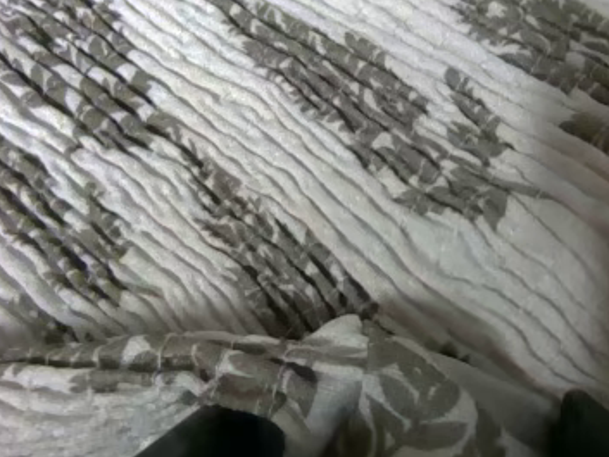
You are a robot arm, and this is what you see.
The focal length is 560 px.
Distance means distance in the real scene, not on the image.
As the crow flies, pixel (568, 118) to pixel (582, 33) is 2.0 cm.
Taking depth into account, pixel (273, 26) and pixel (554, 88) are 6.4 cm apart.
In camera coordinates, pixel (582, 33) has a depth of 10.9 cm.
The vector from pixel (525, 175) to pixel (238, 30) has a length of 7.2 cm.
